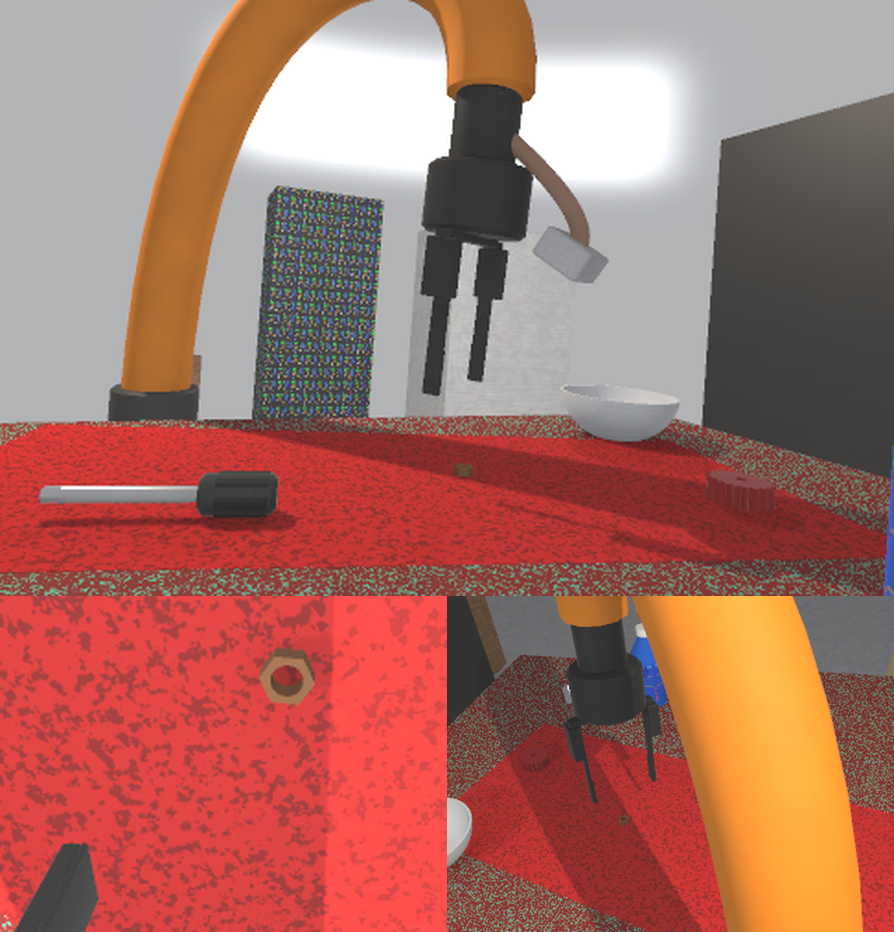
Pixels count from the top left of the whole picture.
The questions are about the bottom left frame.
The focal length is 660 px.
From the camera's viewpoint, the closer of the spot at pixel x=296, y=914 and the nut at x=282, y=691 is the nut at x=282, y=691.
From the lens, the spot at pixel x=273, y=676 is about 178 mm away.
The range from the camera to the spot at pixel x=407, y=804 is 194 mm.
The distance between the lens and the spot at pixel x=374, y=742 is 184 mm.
